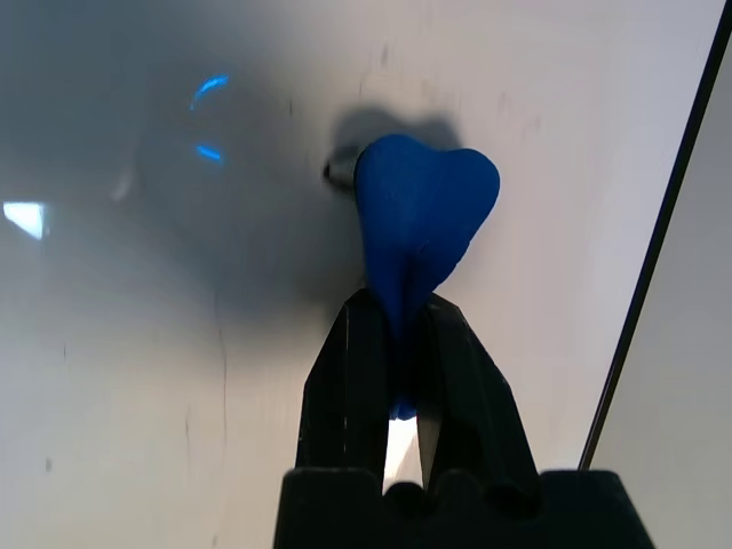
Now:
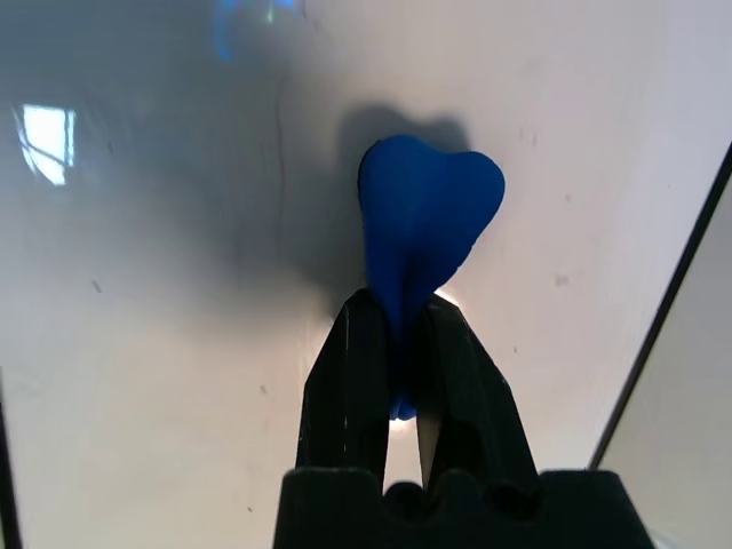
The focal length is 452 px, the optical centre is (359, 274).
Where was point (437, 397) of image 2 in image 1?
on the gripper
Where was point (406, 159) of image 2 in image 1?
moved
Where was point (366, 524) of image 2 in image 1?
on the gripper
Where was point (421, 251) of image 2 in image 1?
moved
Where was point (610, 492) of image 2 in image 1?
on the gripper
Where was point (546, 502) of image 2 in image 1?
on the gripper
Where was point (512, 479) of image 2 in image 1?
on the gripper
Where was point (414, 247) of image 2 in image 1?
moved
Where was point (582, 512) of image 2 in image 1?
on the gripper
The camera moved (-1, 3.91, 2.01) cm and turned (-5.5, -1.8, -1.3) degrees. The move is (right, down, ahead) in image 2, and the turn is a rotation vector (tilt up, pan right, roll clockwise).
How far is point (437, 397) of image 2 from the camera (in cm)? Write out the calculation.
Match in image 1: it moves with the camera, so can't triangulate
Depth by eye ≈ 8.2 cm
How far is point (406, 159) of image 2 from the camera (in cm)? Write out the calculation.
Match in image 1: it moved, so can't triangulate
Depth by eye ≈ 10.5 cm
